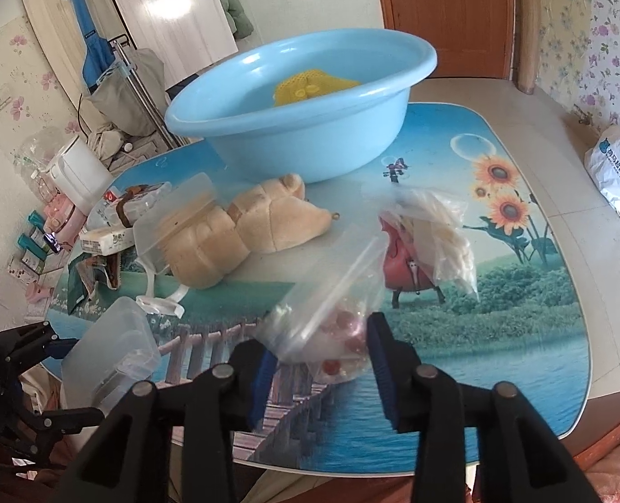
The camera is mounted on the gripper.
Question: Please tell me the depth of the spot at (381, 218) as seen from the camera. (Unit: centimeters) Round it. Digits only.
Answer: 20

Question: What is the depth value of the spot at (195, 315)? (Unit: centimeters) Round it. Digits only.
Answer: 19

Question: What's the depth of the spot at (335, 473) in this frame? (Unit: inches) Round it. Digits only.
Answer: 4

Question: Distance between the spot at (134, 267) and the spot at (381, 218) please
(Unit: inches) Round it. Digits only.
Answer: 9

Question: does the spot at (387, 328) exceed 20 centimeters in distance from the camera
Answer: No.

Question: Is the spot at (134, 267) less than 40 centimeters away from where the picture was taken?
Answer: Yes.

